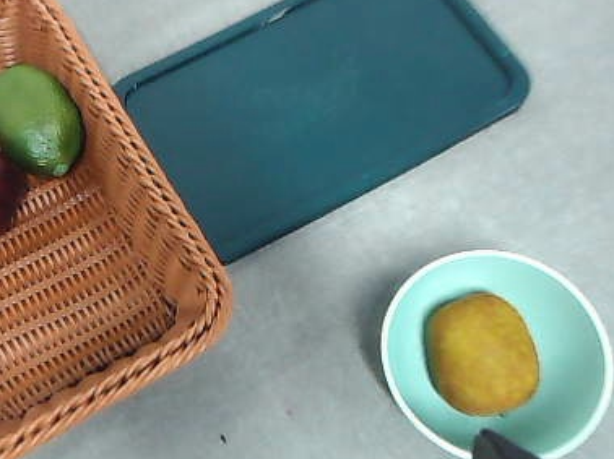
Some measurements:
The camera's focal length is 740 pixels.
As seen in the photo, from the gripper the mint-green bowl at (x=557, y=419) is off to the right.
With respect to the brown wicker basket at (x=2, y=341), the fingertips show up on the right side of the frame.
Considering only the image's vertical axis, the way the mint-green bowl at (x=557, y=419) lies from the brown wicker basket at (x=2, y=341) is down.
